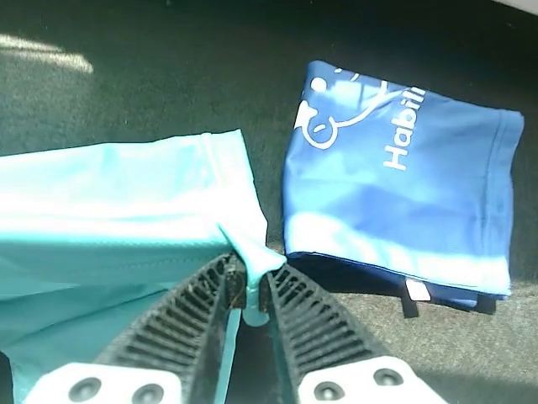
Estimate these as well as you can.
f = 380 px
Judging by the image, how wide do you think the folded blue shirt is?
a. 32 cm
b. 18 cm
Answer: b
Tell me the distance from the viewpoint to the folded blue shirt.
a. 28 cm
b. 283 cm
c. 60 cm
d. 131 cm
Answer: a
